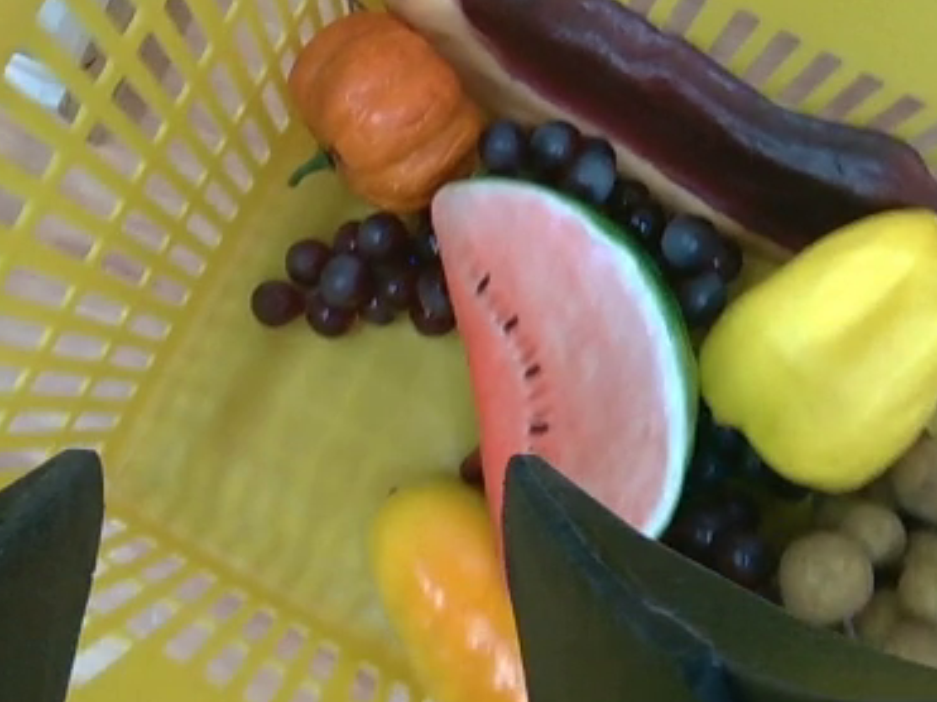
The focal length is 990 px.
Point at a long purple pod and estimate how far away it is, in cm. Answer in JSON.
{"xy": [678, 82], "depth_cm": 34.4}
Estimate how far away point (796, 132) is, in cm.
33.6
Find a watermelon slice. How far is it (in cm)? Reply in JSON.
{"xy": [564, 344], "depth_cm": 32.3}
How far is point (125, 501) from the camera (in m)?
0.421
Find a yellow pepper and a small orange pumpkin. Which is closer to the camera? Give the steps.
Yellow pepper: pixel (854, 344), depth ≈ 30.6 cm
Small orange pumpkin: pixel (387, 104), depth ≈ 35.1 cm
Depths: 30.6 < 35.1
Answer: yellow pepper
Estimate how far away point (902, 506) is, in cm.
32.1
